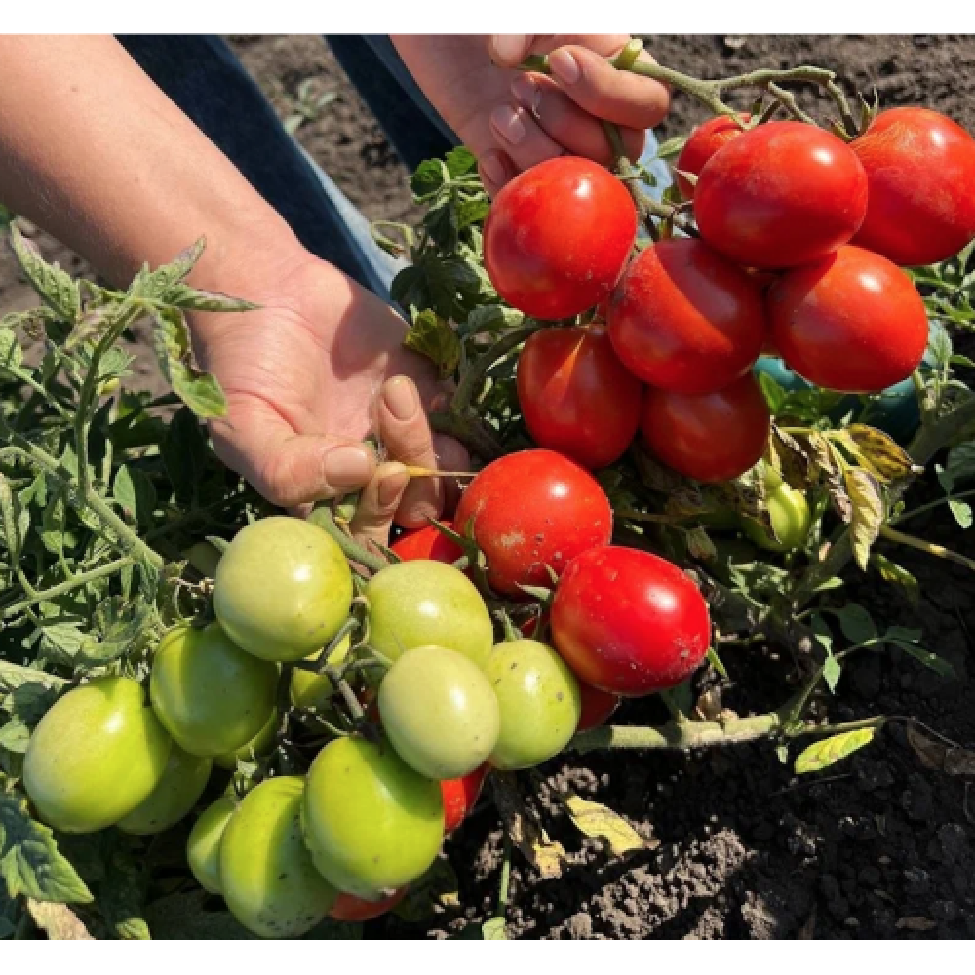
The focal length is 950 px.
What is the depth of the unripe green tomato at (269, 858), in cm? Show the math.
Edge pixels: (276, 776), (276, 938)
Actual size ~ 5.1 cm
Size in the image = 938 - 776 = 162 px
Depth = focal length * actual size / size in the image = 950 * 5.1 / 162 = 29.9 cm
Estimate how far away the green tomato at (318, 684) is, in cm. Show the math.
Edge pixels: (348, 634), (295, 707)
Actual size ~ 3.1 cm
Size in the image = sqrt((348 - 295)**2 + (707 - 634)**2) = 90 px
Depth = focal length * actual size / size in the image = 950 * 3.1 / 90 = 32.7 cm
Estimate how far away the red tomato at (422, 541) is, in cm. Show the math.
Edge pixels: (390, 546), (463, 550)
Actual size ~ 2.9 cm
Size in the image = sqrt((463 - 390)**2 + (550 - 546)**2) = 73 px
Depth = focal length * actual size / size in the image = 950 * 2.9 / 73 = 37.7 cm
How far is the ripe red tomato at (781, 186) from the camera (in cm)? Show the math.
Edge pixels: (694, 197), (868, 197)
Actual size ~ 5.6 cm
Size in the image = 868 - 694 = 174 px
Depth = focal length * actual size / size in the image = 950 * 5.6 / 174 = 30.6 cm
